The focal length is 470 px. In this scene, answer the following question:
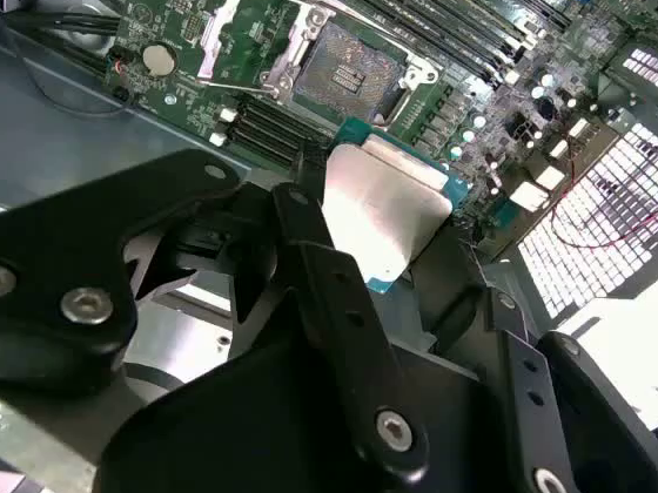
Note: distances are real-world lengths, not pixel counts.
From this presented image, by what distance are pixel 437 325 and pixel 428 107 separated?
22.2cm

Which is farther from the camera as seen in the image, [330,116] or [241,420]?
[330,116]

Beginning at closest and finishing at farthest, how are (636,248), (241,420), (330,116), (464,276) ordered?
(241,420), (464,276), (636,248), (330,116)

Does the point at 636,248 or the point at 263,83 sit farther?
the point at 263,83

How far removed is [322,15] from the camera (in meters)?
0.280

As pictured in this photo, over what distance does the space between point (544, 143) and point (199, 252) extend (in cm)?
29.7

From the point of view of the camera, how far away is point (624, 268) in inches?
9.62

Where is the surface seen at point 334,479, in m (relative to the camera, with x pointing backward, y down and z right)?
(-0.060, 0.030, 0.001)

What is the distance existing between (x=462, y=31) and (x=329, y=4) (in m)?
0.084

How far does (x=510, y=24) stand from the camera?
279 millimetres

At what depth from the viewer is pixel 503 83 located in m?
0.288

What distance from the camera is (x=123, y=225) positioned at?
0.077m

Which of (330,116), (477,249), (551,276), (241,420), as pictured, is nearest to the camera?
(241,420)

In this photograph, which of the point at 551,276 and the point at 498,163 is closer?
the point at 551,276

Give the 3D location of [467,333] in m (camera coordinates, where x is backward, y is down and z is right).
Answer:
(-0.114, 0.021, 0.034)

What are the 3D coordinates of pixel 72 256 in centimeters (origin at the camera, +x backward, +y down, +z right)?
(-6.8, 0.1, -3.7)

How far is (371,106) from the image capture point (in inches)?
12.38

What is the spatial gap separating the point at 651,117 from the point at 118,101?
34.1 cm

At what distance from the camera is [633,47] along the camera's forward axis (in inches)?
11.01

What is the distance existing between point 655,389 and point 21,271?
25.09 inches

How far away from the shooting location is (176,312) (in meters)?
0.412

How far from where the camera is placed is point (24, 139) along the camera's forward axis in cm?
25.5

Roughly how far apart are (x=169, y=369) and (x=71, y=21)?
10.65 inches
